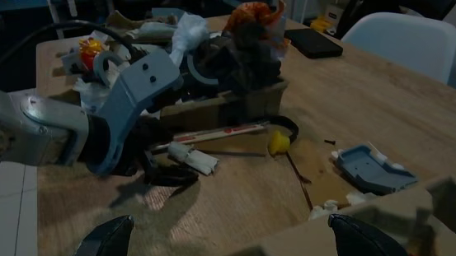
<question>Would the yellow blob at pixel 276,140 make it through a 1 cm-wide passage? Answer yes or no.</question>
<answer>no</answer>
